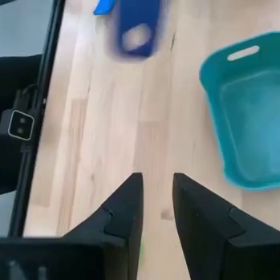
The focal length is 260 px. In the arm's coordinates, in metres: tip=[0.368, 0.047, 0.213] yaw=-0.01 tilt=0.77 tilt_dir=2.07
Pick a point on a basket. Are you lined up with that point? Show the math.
Basket: pixel (272, 112)
Spot straight below the gripper: (225, 209)
Offset right in the picture ≈ 0.063 m
Offset up in the picture ≈ 0.108 m
Picture right, in the arm's axes = (cos(yaw), sin(yaw)) = (cos(-0.01), sin(-0.01)) = (1.000, -0.010)
Picture up, in the arm's axes = (-sin(yaw), cos(yaw)) = (0.010, 1.000)
Move = offset right × picture right + offset up × picture up = 0.063 × (1.000, -0.010) + 0.108 × (0.010, 1.000) = (0.064, 0.107) m
Target = tip + move = (0.368, 0.047) + (0.064, 0.107) = (0.432, 0.154) m
Length of the move = √(0.064² + 0.107²) = 0.125 m
Lined up (within 0.02 m)? 0.125 ≥ 0.02, so no
